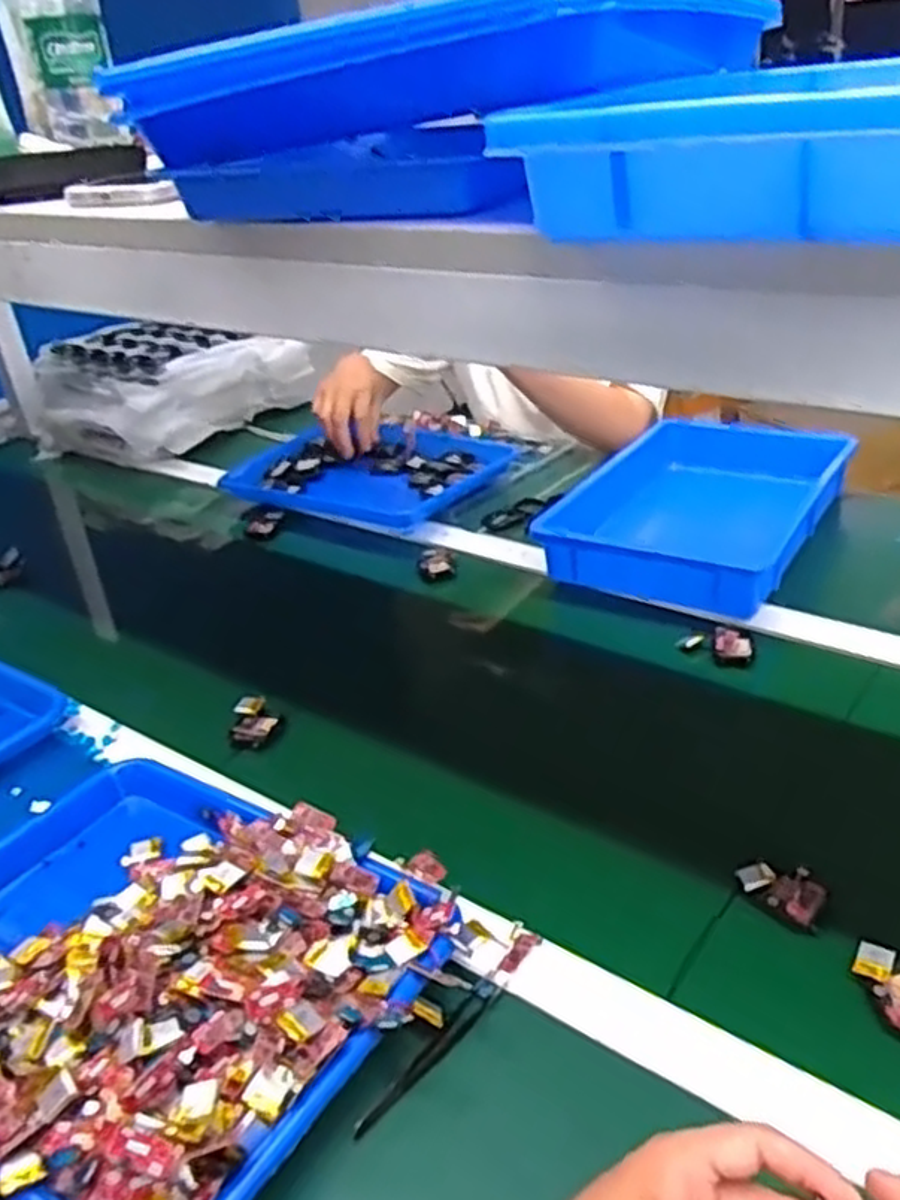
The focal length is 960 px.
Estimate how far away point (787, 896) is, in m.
0.604
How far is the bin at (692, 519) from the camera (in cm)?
106.5
